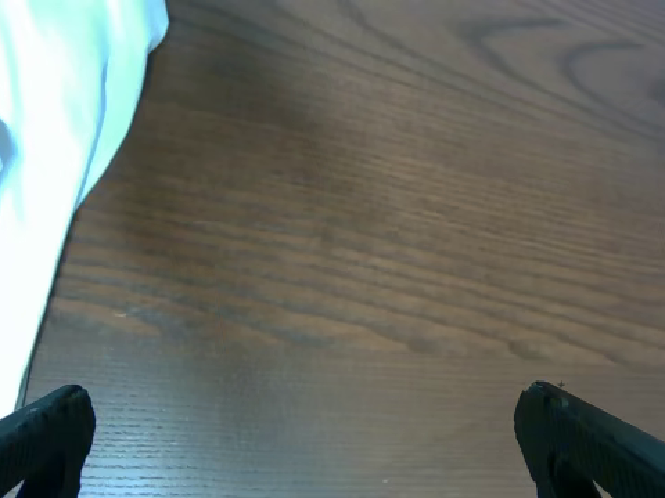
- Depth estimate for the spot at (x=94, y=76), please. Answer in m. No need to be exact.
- It's about 0.24 m away.
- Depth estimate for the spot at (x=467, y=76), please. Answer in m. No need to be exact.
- It's about 0.35 m away.
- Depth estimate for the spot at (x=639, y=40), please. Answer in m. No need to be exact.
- It's about 0.42 m away.
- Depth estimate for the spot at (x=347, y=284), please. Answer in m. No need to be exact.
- It's about 0.30 m away.
